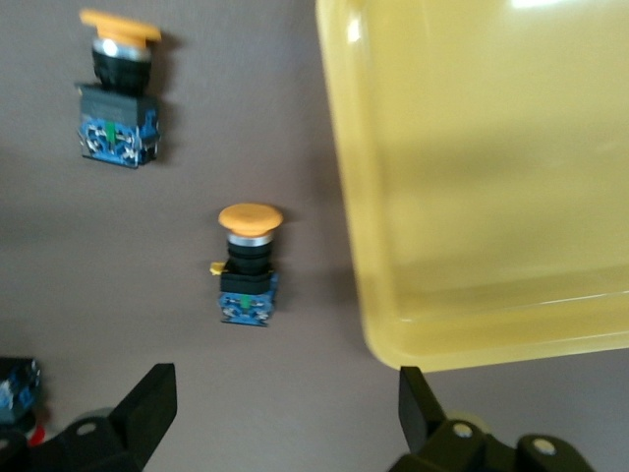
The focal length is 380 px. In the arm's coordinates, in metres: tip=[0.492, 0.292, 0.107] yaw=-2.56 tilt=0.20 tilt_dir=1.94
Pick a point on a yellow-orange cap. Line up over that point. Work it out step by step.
Yellow-orange cap: pixel (125, 31)
Spot straight below the gripper: (306, 272)
Offset right in the image ~ -0.090 m
Offset up in the image ~ 0.149 m
Image right, in the arm's axes = (cos(yaw), sin(yaw)) = (cos(-2.56), sin(-2.56)) = (-0.836, -0.549)
Image up, in the arm's axes = (-sin(yaw), cos(yaw)) = (0.549, -0.836)
Move = offset right * image right + offset up * image up = -0.090 * (-0.836, -0.549) + 0.149 * (0.549, -0.836) = (0.157, -0.075) m
Target = tip + move = (0.492, 0.292) + (0.157, -0.075) = (0.649, 0.217) m
Length of the move = sqrt(0.157**2 + (-0.075)**2) = 0.174 m
Lined up before the move (within 0.02 m)? 0.174 >= 0.02, so no
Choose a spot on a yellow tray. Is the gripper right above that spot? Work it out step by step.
Yellow tray: pixel (482, 110)
Spot straight below the gripper: (306, 272)
Offset right in the image ~ 0.109 m
Offset up in the image ~ 0.109 m
Image right, in the arm's axes = (cos(yaw), sin(yaw)) = (cos(-2.56), sin(-2.56)) = (-0.836, -0.549)
Image up, in the arm's axes = (-sin(yaw), cos(yaw)) = (0.549, -0.836)
Move = offset right * image right + offset up * image up = 0.109 * (-0.836, -0.549) + 0.109 * (0.549, -0.836) = (-0.031, -0.151) m
Target = tip + move = (0.492, 0.292) + (-0.031, -0.151) = (0.461, 0.141) m
Length of the move = sqrt((-0.031)**2 + (-0.151)**2) = 0.154 m
Lined up (within 0.02 m)? 0.154 >= 0.02, so no
